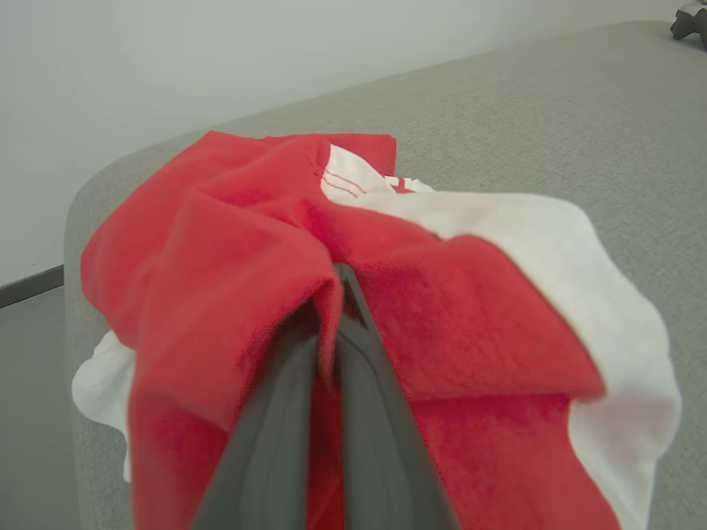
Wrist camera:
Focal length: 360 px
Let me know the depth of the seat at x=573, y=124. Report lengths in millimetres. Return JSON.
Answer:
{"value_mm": 368}
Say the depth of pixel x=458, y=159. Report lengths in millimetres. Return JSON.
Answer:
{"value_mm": 326}
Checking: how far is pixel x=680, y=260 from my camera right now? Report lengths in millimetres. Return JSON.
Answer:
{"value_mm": 261}
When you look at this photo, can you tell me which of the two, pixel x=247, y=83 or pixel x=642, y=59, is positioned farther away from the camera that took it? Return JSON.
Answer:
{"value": "pixel x=247, y=83"}
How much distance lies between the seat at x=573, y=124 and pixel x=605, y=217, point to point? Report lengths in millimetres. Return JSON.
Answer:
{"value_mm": 129}
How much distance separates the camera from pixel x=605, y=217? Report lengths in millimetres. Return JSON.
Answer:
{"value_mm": 285}
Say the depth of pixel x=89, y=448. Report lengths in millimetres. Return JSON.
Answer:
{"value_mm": 163}
